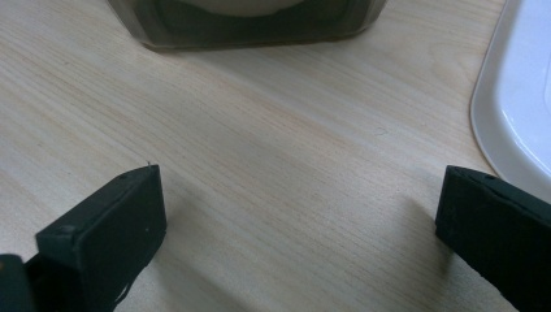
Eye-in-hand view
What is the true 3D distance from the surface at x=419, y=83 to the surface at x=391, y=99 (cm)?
The 3D distance between the surface at x=419, y=83 and the surface at x=391, y=99 comes to 1.7 cm.

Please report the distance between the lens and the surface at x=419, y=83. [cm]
The surface at x=419, y=83 has a depth from the camera of 12.6 cm.

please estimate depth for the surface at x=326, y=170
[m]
From the lens, the surface at x=326, y=170 is about 0.107 m away.

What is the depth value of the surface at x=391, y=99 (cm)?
From the viewpoint of this photo, the surface at x=391, y=99 is 12.2 cm away.

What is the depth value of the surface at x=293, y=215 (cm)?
The surface at x=293, y=215 sits 9.9 cm from the camera.

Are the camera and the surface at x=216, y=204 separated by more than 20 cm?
No.

